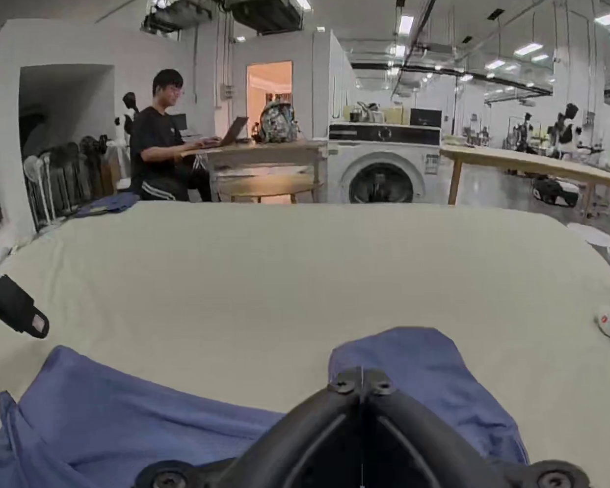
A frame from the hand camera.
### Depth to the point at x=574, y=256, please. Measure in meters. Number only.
0.501

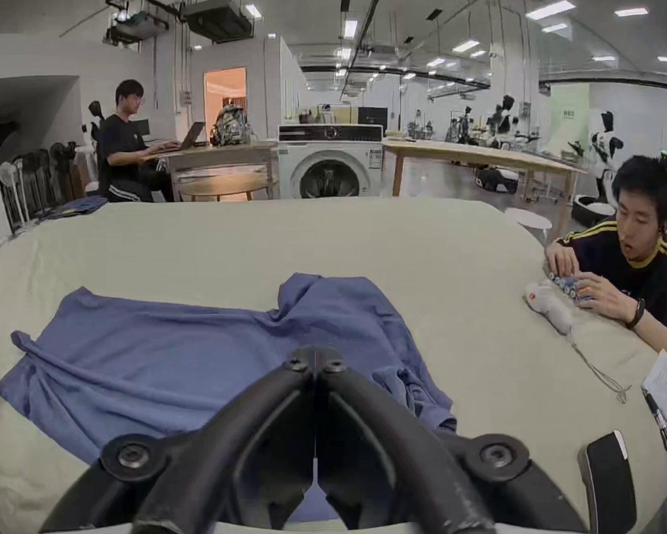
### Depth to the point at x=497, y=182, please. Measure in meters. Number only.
3.405

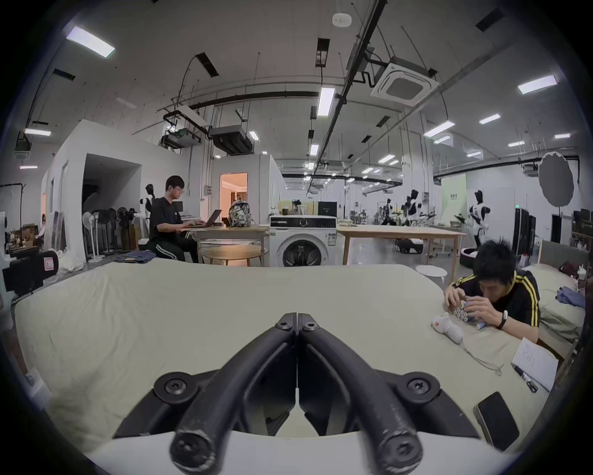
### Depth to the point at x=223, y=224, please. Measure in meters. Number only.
1.897

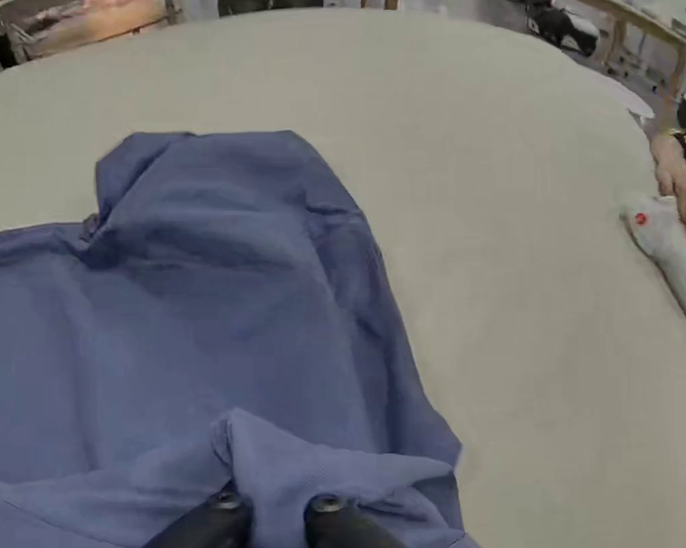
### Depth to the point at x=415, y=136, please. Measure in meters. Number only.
0.366

